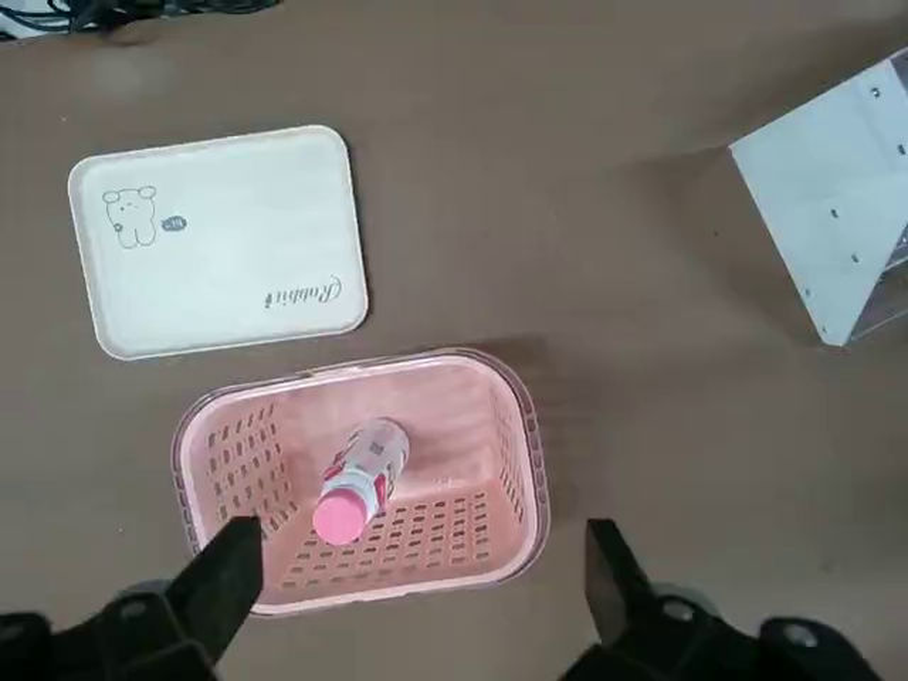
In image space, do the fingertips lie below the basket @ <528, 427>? yes
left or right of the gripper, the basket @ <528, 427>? right
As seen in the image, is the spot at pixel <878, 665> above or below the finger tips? below
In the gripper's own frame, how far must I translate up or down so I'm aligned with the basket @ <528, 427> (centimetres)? down: 5
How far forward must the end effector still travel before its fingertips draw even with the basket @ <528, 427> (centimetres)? 28
